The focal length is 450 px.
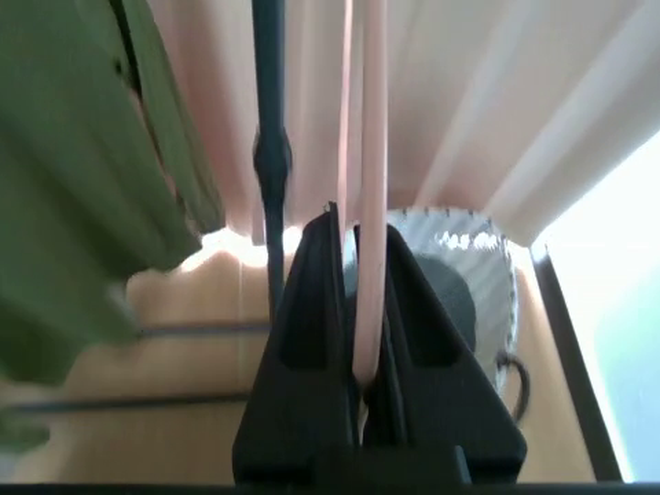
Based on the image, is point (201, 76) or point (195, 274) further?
point (195, 274)

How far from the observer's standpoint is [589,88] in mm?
770

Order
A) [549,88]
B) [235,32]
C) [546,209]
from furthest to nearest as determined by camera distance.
1. [546,209]
2. [549,88]
3. [235,32]

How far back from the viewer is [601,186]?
96.3 cm

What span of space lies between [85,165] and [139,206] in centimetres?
11.5

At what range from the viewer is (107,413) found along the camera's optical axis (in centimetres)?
90.0

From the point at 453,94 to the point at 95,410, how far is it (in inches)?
36.25

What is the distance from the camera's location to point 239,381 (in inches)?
38.21

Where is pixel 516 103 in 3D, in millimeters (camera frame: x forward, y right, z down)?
(807, 333, -257)

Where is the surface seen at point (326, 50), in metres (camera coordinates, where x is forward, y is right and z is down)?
(0.620, -0.004, -0.274)

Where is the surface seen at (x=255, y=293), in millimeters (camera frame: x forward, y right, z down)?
(1040, -174, 108)

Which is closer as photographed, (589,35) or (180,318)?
(589,35)

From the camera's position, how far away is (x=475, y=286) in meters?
0.84

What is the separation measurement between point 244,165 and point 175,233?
273mm

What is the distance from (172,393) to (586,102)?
97.8cm

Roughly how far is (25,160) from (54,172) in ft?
0.12

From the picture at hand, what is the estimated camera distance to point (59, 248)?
17.94 inches

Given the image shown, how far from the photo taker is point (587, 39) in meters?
0.68

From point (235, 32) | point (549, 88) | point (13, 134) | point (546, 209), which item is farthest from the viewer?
point (546, 209)

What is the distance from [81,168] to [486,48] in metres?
0.58

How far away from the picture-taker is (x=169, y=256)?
0.66 m

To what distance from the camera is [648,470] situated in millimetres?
896

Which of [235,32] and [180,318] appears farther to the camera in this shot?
[180,318]
